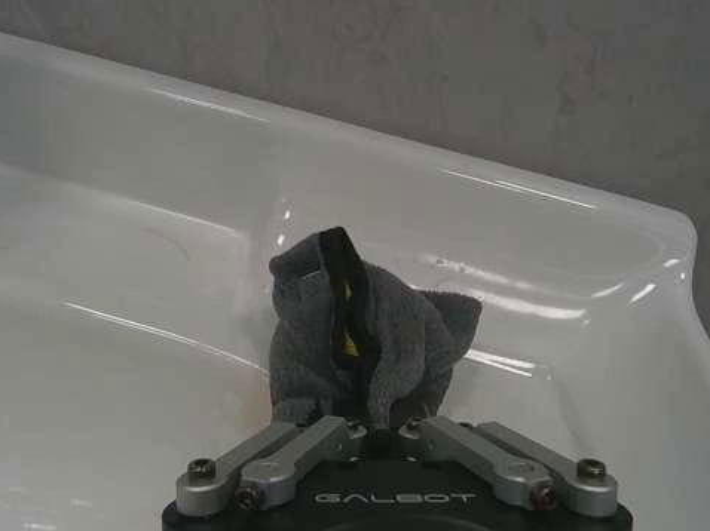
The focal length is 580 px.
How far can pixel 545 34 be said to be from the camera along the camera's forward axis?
0.288m

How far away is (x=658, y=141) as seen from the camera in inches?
12.14

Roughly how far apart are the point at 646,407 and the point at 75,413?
240 mm

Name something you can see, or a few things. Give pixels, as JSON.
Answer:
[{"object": "towel", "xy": [366, 332]}]

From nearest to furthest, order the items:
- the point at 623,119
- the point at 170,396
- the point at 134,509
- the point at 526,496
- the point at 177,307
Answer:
the point at 526,496, the point at 134,509, the point at 170,396, the point at 177,307, the point at 623,119

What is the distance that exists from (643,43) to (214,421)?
0.880 feet

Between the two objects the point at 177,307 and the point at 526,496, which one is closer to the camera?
the point at 526,496

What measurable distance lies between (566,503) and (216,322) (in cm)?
18.8

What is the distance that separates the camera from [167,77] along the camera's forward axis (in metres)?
0.316

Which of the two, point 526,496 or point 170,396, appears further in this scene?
point 170,396

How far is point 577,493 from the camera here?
0.121m

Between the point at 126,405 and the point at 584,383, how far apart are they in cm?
20.9

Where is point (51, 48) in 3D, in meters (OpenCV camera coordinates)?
(-0.166, -0.119, 0.314)

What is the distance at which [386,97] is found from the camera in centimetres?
31.3

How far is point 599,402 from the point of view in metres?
0.265

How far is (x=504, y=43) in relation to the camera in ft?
0.959

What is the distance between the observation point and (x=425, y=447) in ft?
0.521

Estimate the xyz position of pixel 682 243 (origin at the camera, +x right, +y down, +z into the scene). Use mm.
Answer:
(168, -11, 300)
